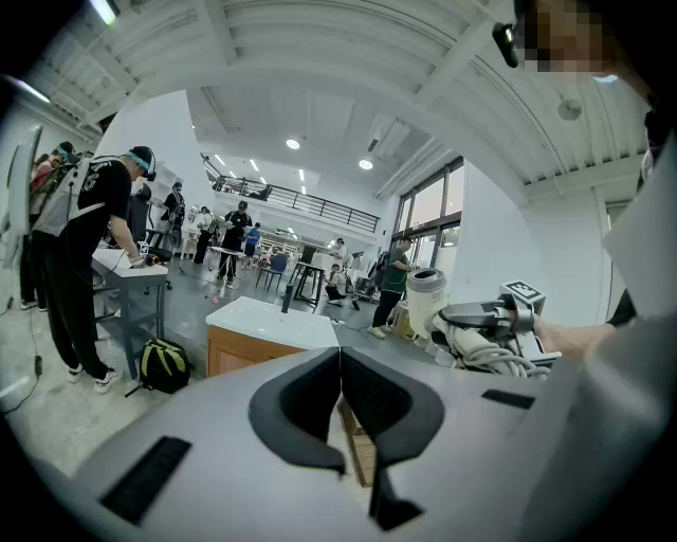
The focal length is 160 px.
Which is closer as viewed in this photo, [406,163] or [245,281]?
[245,281]

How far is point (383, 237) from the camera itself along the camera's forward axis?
20.169 feet

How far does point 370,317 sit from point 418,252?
2.403 m

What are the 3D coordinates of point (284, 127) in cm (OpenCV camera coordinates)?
(-202.6, -536.9, 464.3)

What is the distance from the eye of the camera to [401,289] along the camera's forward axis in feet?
7.854

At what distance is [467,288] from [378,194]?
17.968 feet

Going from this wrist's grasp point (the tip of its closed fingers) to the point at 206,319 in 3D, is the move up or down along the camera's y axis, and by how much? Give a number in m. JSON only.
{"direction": "down", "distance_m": 0.153}

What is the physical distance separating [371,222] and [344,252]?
3.199 metres

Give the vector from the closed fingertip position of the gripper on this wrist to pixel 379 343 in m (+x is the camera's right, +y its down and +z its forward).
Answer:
(0.541, 0.924, 1.878)

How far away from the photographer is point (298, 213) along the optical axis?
6215mm

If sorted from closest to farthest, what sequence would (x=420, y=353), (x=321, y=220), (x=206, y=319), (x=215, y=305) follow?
(x=206, y=319), (x=215, y=305), (x=420, y=353), (x=321, y=220)

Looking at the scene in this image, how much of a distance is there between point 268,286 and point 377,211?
18.298 feet

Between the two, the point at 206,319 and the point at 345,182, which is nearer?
the point at 206,319

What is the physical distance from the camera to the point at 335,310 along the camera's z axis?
302.7 cm

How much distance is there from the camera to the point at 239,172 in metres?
7.076

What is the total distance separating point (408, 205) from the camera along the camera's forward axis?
5320 mm

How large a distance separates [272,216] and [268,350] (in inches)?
265.48

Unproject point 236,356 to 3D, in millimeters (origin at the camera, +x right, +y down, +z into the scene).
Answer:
(-443, 375, 579)

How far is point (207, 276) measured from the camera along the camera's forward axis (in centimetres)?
256.5

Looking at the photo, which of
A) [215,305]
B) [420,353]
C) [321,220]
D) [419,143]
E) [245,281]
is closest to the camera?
[215,305]

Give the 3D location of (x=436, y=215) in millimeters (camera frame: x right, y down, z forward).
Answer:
(2627, -1472, 3762)

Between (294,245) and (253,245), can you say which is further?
(294,245)

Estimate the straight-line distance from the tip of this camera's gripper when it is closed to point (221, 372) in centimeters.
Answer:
82.5

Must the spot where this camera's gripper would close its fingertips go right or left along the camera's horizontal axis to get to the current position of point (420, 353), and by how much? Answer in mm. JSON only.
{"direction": "right", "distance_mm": 1143}

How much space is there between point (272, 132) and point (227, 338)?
7464mm

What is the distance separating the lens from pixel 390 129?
3518mm

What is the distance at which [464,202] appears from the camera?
2481 millimetres
